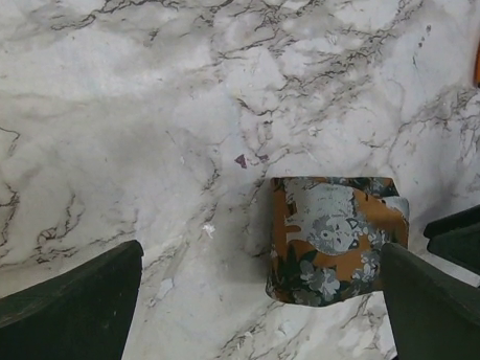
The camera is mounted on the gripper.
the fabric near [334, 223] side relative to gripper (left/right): Right
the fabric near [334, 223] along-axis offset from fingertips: 52 mm
